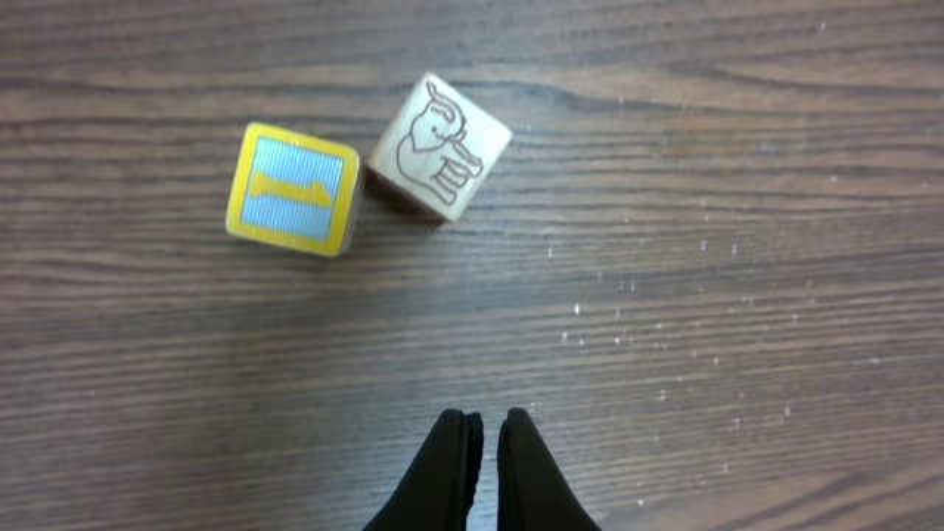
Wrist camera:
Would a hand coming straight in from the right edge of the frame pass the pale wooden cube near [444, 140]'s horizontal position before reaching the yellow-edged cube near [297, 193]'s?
yes

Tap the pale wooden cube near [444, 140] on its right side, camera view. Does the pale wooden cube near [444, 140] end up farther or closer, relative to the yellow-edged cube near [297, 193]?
closer

